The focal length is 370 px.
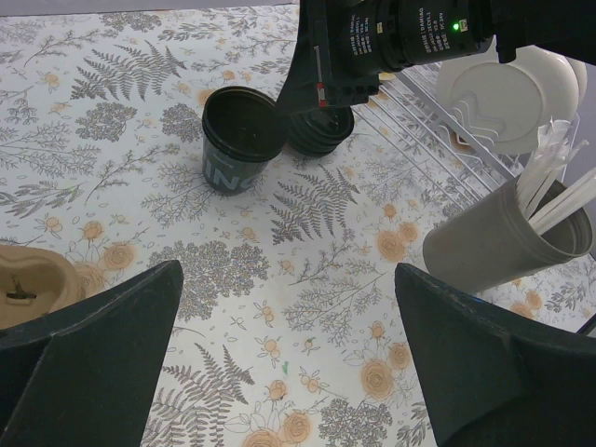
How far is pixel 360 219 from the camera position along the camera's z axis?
49.6 centimetres

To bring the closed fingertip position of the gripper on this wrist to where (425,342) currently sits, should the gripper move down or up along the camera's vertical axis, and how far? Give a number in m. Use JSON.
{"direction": "down", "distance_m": 0.019}

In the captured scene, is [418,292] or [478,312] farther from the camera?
[418,292]

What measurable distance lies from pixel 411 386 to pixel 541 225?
0.235 metres

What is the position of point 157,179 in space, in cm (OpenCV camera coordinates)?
(-15.5, -5.6, 42.7)

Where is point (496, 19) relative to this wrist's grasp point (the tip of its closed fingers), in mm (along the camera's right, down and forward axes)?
(123, -141, 64)

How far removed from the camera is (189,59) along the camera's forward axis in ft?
1.713

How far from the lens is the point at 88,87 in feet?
1.477

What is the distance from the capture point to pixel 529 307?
52.8 cm

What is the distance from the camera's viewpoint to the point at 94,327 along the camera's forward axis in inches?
3.34

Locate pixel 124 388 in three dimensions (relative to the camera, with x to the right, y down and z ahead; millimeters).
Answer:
(-46, 45, 100)

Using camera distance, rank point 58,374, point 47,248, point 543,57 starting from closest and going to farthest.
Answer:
1. point 58,374
2. point 47,248
3. point 543,57

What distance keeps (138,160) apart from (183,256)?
0.131m

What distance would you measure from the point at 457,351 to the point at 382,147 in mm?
511

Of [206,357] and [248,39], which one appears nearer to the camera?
[206,357]

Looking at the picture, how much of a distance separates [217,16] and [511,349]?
2.112 feet

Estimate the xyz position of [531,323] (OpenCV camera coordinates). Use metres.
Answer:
(0.057, 0.023, 0.086)

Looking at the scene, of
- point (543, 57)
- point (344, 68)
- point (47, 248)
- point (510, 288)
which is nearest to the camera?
point (344, 68)

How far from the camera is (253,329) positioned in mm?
388

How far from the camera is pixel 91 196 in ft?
1.291

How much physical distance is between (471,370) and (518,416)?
1.8 cm

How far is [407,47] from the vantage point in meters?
0.261

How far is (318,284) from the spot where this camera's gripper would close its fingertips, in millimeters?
291

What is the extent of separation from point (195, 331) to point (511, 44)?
1.146 feet

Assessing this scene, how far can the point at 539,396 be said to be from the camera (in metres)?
0.063

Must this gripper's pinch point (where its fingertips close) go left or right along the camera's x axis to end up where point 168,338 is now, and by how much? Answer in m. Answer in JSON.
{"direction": "left", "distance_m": 0.045}
